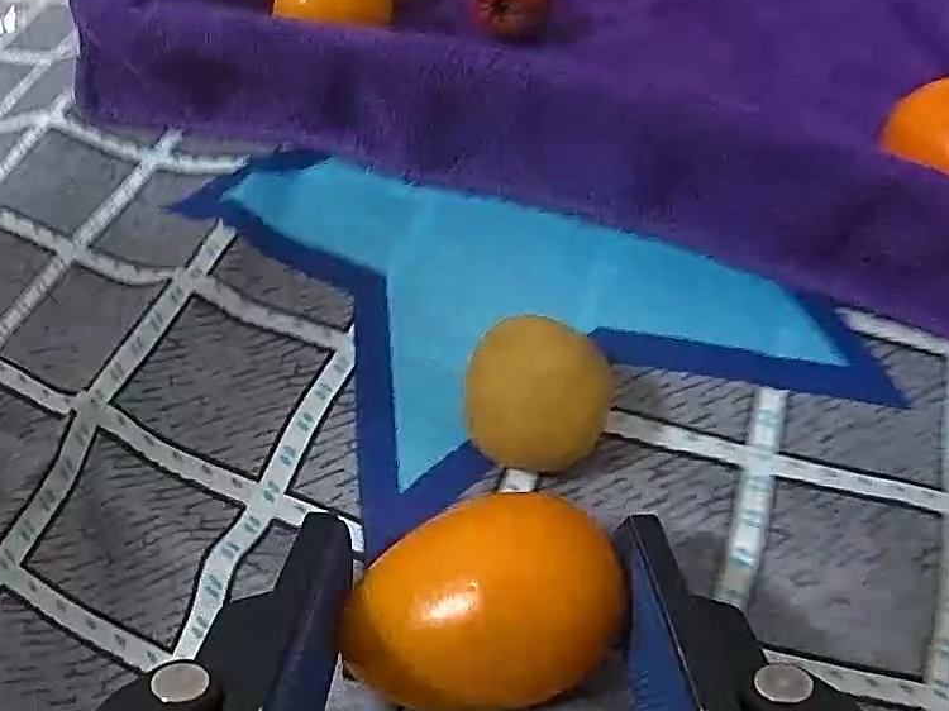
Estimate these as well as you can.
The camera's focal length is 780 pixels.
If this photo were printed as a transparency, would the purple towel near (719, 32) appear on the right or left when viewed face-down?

left

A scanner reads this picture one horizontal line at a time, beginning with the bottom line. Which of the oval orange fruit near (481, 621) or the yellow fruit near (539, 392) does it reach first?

the oval orange fruit

